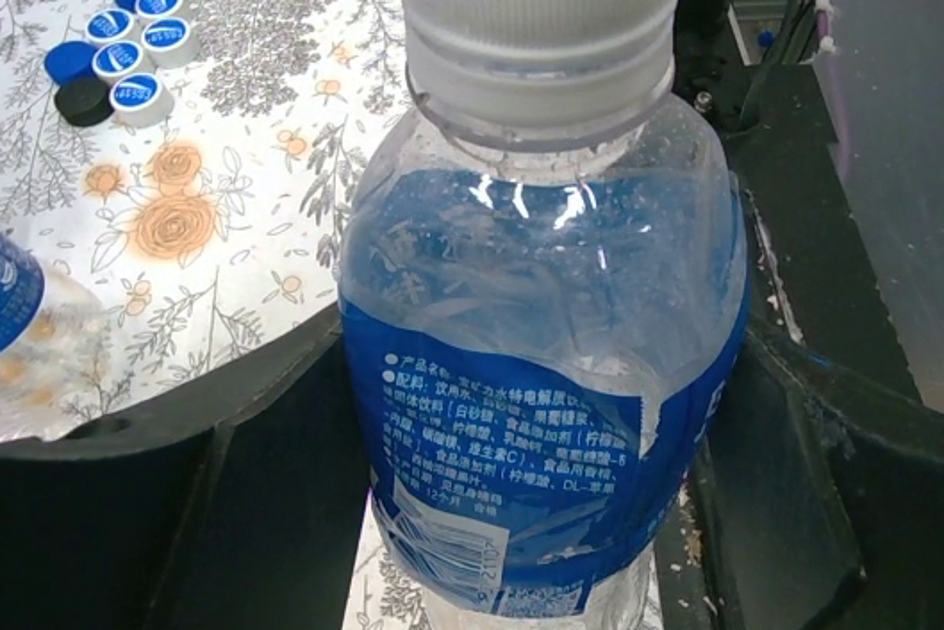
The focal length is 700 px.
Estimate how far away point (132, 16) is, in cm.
44.0
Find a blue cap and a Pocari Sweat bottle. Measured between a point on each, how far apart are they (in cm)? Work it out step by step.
Blue cap: at (68, 63), depth ≈ 41.7 cm
Pocari Sweat bottle: at (543, 298), depth ≈ 8.9 cm
Difference in the image plane ≈ 30.8 cm
Depth difference = 41.7 − 8.9 = 32.8 cm
Total distance = √(difference in the image plane² + depth difference²) = √(30.8² + 32.8²) = 45.0 cm
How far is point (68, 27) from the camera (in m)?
0.45
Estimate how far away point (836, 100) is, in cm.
44.2
